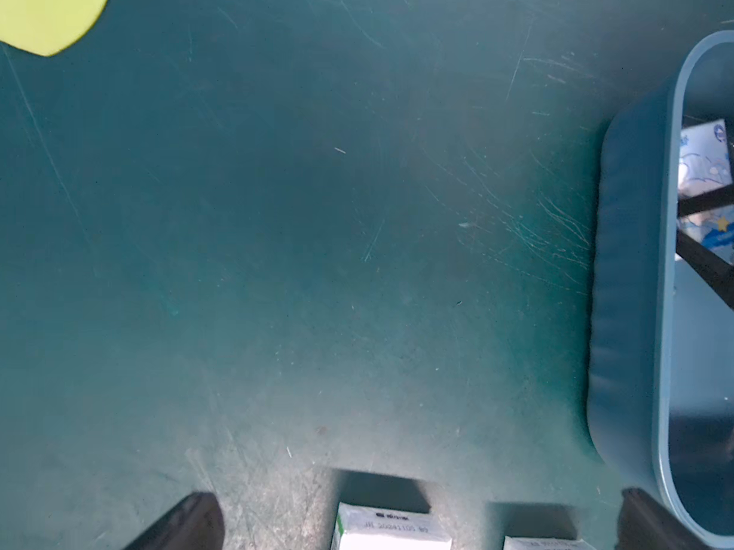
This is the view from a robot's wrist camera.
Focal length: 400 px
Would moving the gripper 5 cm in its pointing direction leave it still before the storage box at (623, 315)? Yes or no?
yes
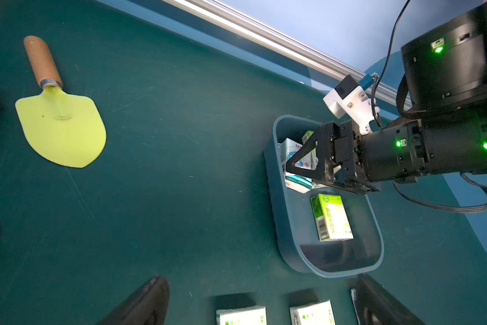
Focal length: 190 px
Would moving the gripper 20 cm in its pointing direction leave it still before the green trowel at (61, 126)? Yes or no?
no
